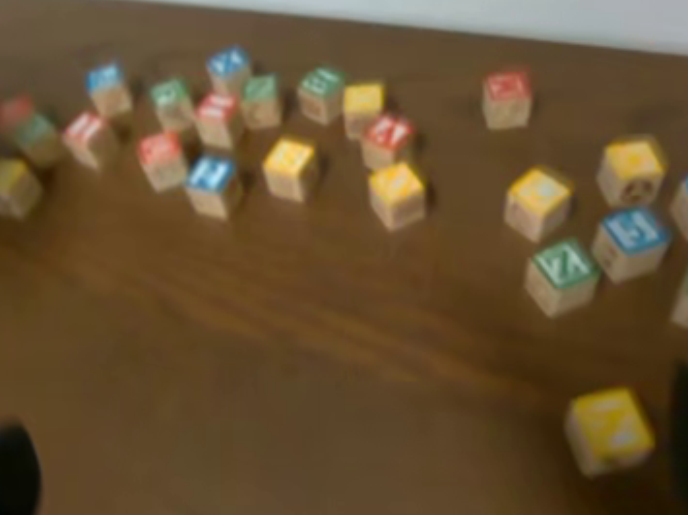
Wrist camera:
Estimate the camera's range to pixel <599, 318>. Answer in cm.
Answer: Looks like 39.4 cm.
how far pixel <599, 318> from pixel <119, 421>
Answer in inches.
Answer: That's roughly 12.0 in.
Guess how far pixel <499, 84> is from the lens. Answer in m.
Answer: It's 0.486 m away.
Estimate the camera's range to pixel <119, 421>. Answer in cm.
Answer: 39.2 cm.
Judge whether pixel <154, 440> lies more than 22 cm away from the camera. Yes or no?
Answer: Yes.
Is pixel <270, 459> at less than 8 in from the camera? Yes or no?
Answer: No.
